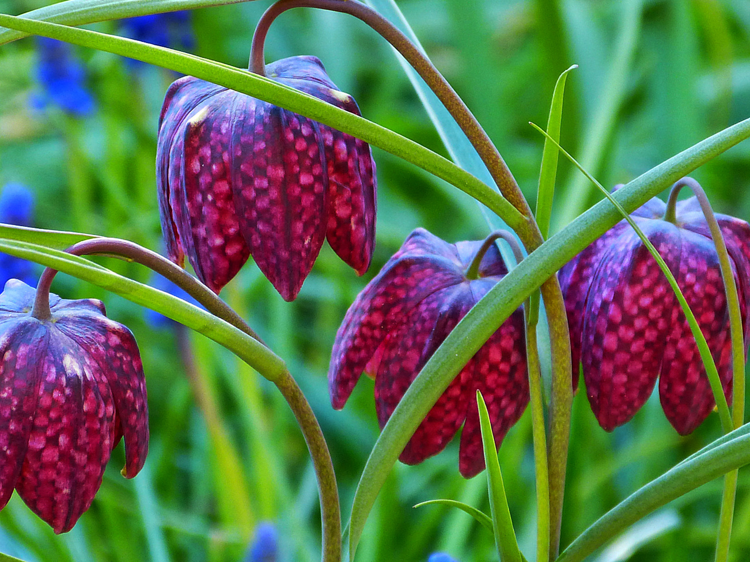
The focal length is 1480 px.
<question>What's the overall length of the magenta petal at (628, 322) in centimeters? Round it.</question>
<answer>3</answer>
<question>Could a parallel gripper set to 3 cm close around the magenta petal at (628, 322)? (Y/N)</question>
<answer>Y.</answer>
